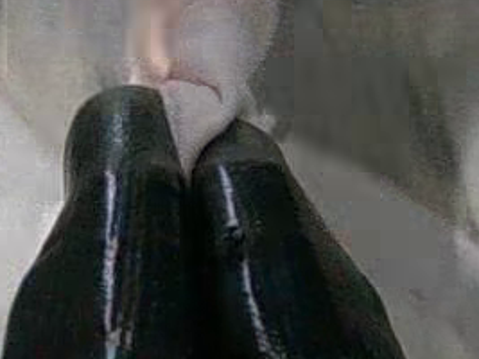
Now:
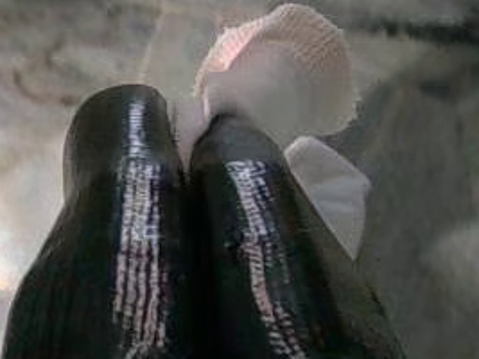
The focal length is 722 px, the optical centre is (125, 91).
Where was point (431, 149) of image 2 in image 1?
[302, 48]
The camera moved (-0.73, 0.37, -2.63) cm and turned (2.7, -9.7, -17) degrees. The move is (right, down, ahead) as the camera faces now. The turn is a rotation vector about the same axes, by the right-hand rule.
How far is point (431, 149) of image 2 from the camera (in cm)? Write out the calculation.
Same point in image 1: (302, 48)
Lens distortion: small
With the camera's turn undone = (302, 48) rotated by (-2.7, 9.7, 17) degrees = (437, 156)
Parallax in y = 156 - 149 = 7 px, too small to triangulate
Depth ≈ 67.3 cm
